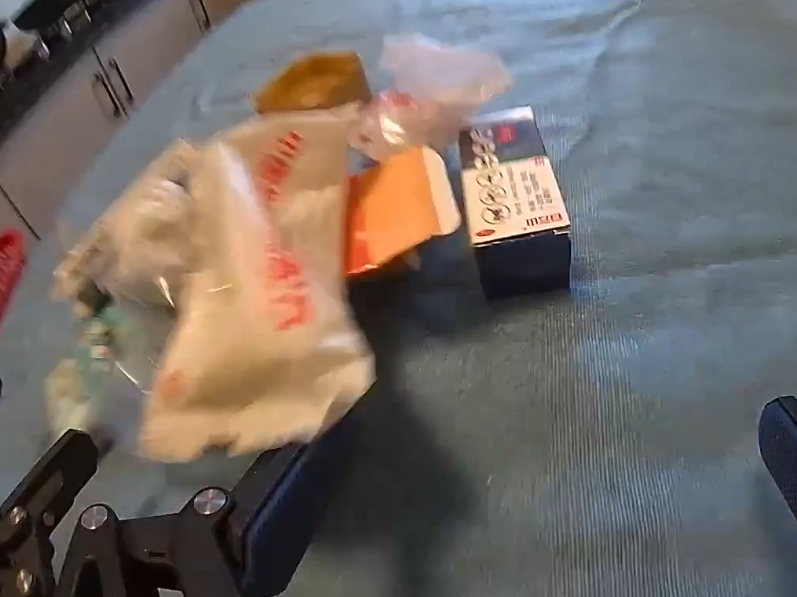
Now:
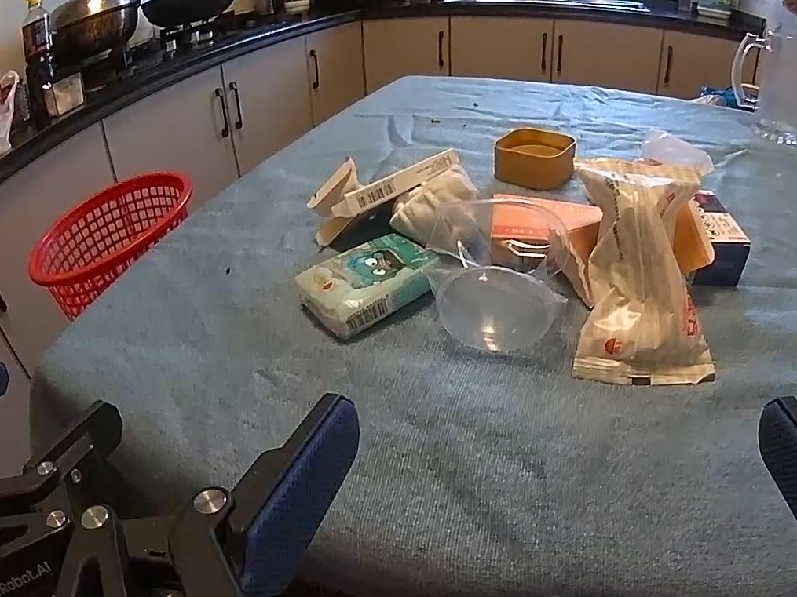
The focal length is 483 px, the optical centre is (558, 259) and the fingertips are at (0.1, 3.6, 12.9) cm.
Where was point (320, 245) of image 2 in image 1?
[82, 315]
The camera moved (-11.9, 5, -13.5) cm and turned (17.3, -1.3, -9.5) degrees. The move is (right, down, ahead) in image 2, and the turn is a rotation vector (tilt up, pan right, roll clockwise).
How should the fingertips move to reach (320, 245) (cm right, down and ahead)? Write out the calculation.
In image 1: (82, 315)
Lens distortion: too large to triangulate
Depth by eye ≈ 31.1 cm
Right of the camera ≈ -16.7 cm
Down from the camera ≈ -1.0 cm
Offset = (right, down, depth) − fingertips = (-16.7, -1.0, 31.1) − (0.1, 3.6, 12.9) = (-16.8, -4.6, 18.2) cm
Is that point where the fingertips would close? no
